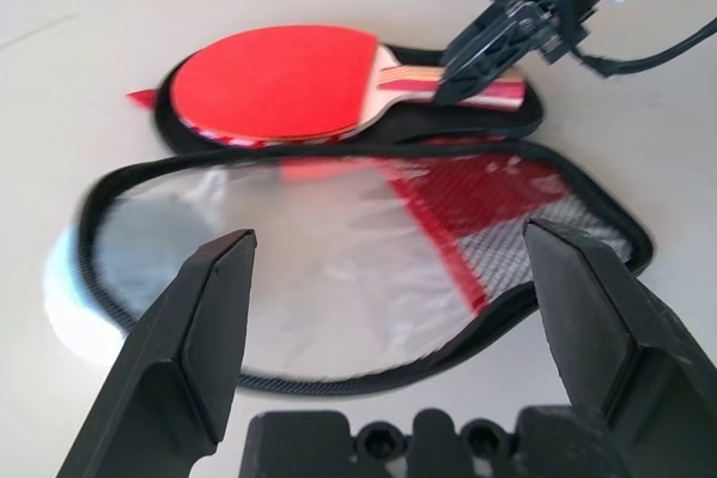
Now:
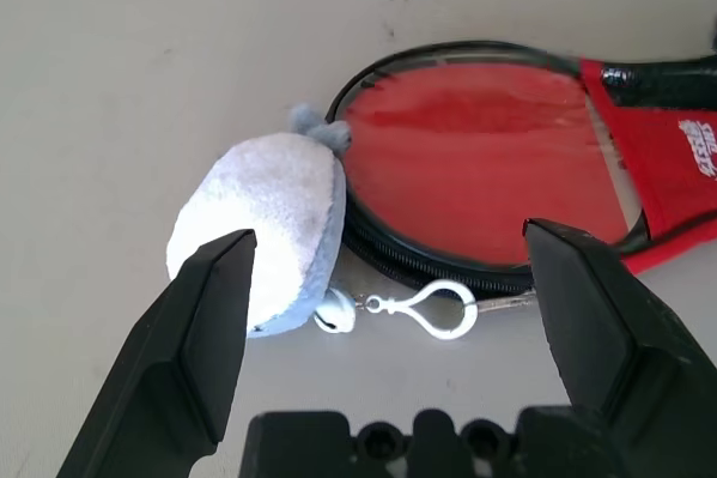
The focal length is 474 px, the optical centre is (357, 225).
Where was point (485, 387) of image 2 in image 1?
[520, 344]
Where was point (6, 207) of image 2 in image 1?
[148, 139]
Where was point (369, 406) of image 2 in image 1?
[417, 337]
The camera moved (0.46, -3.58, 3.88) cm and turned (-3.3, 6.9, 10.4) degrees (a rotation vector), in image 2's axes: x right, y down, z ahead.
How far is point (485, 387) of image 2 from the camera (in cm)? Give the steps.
In image 1: (520, 344)
Lens distortion: small
With the camera's turn undone = (520, 344) rotated by (3.3, -6.9, -10.4) degrees = (473, 287)
Parallax in y = 287 − 387 = -100 px
Pixels from centre = 287 − 225 = 62 px
Depth = (focal length × move down − pixels from centre × move ahead) ÷ parallax = (474 × (-3.58) − 62 × 3.88) ÷ (-100) = (-1696.92 − 240.56) ÷ (-100) = -1937.48 ÷ (-100) = 19.4 cm
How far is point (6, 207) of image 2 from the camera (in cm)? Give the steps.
In image 1: (148, 139)
Lens distortion: small
With the camera's turn undone = (148, 139) rotated by (3.3, -6.9, -10.4) degrees = (57, 152)
Parallax in y = 152 − 207 = -55 px
Pixels from centre = 152 − 225 = -73 px
Depth = (focal length × move down − pixels from centre × move ahead) ÷ parallax = (474 × (-3.58) − (-73) × 3.88) ÷ (-55) = (-1696.92 − (-283.24)) ÷ (-55) = -1413.68 ÷ (-55) = 25.7 cm
